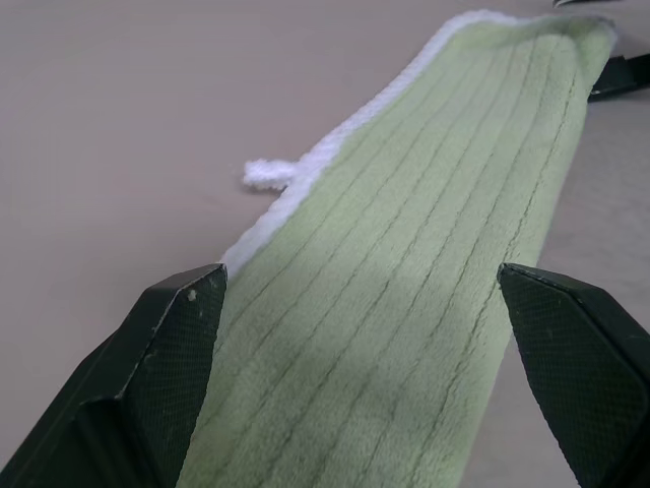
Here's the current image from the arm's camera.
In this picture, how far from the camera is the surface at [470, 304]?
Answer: 150 mm
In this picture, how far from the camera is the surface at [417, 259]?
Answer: 163 mm
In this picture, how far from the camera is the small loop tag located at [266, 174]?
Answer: 196 mm
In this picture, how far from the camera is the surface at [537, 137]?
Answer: 220 mm
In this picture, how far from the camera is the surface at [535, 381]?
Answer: 85 mm
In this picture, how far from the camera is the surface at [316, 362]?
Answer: 133 mm
